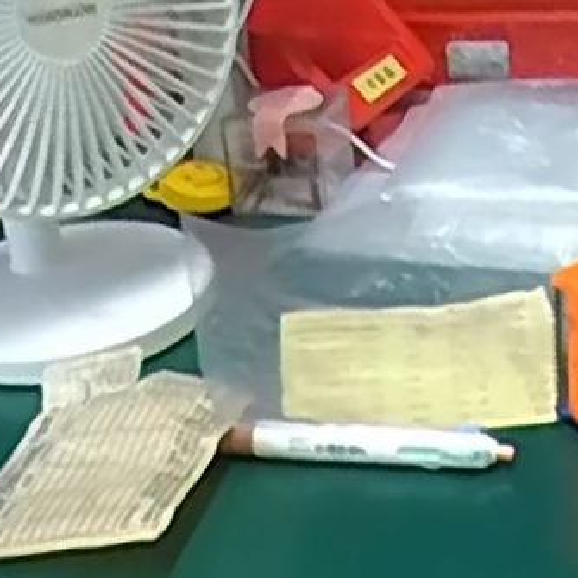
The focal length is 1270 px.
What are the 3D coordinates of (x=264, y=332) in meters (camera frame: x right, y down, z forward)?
(-0.010, 0.019, 0.556)

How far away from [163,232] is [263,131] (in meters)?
0.079

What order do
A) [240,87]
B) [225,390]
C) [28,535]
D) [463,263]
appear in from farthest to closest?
[240,87] > [463,263] > [225,390] > [28,535]

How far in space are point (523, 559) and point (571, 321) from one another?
0.290ft

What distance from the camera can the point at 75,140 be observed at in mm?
521

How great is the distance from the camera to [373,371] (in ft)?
1.703

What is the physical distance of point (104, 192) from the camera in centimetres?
53.8

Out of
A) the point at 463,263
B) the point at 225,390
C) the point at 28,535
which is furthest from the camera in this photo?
the point at 463,263

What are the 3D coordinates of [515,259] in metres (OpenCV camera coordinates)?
(0.104, -0.013, 0.582)

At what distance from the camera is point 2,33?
1.613 ft

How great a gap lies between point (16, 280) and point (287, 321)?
13.4cm

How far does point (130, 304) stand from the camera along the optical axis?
56.1 cm

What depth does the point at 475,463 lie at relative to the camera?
0.453m

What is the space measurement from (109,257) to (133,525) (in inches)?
8.44

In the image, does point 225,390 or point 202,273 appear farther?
point 202,273

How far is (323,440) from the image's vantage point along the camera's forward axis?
1.531ft

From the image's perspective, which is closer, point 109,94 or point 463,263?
point 109,94

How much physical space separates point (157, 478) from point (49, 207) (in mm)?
140

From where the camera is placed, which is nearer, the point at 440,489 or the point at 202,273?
the point at 440,489

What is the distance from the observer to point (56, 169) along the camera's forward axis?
0.522 m

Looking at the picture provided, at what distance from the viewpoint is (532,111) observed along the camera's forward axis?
0.656 metres

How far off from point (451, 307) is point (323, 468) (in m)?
0.124

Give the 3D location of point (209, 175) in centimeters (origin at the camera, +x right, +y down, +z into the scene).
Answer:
(-4.3, -6.2, 68.8)
